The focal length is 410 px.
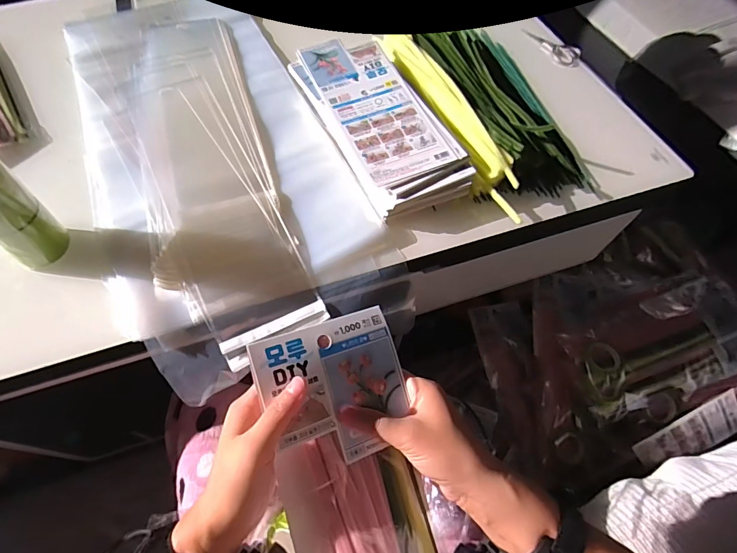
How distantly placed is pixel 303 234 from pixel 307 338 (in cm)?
21.2

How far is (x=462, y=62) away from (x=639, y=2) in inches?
35.97

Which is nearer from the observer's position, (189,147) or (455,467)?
(455,467)

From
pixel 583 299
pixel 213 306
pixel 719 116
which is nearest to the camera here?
pixel 213 306

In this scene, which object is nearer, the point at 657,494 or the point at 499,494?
the point at 499,494

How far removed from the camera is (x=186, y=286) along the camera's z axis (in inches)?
17.65

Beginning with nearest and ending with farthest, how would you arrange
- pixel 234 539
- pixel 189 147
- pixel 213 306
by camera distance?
pixel 234 539
pixel 213 306
pixel 189 147

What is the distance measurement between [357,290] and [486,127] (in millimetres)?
268

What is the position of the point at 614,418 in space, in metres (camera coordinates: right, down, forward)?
(0.387, 0.226, 0.685)

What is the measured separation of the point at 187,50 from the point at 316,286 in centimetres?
49.8

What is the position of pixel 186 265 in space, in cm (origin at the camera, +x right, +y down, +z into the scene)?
(-20.9, -1.3, 45.9)

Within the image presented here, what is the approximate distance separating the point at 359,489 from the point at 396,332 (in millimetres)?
488

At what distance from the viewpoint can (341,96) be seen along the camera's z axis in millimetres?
559

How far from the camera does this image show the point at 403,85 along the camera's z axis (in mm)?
569

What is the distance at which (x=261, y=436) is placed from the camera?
0.859 ft

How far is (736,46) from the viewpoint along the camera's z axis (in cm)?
99.1

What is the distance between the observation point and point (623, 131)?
0.633m

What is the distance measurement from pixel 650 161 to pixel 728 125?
0.592 m

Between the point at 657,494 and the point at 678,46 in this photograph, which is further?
the point at 678,46

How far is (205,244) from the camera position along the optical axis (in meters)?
0.472

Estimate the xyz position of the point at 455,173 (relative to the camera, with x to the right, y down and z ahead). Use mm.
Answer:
(102, -124, 507)

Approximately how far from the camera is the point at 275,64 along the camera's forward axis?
2.171 feet

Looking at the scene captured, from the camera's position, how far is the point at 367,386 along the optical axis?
1.039ft
